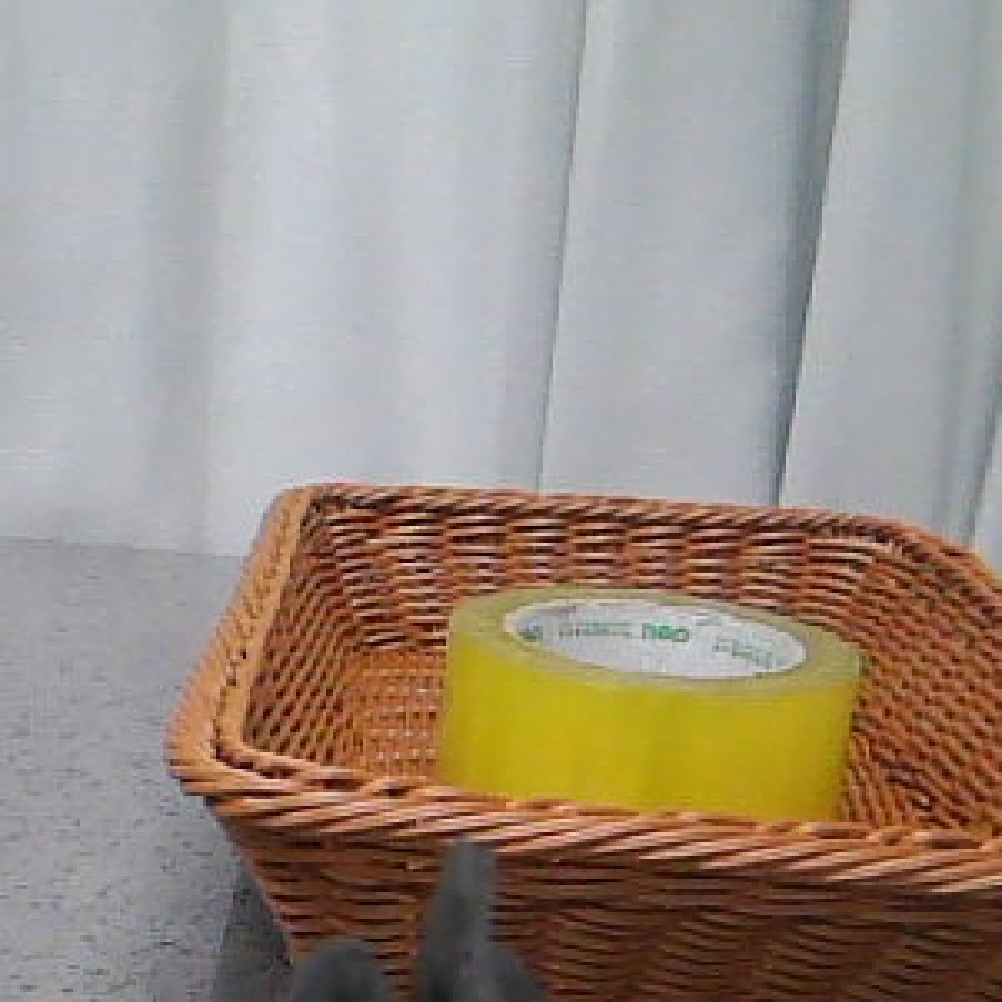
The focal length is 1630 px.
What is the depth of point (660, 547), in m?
0.614
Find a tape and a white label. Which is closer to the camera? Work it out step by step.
Tape: pixel (607, 697), depth ≈ 39.6 cm
White label: pixel (620, 634), depth ≈ 48.3 cm
Depths: 39.6 < 48.3
Closer to the camera: tape
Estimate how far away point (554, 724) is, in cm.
40.3
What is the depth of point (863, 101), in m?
0.720
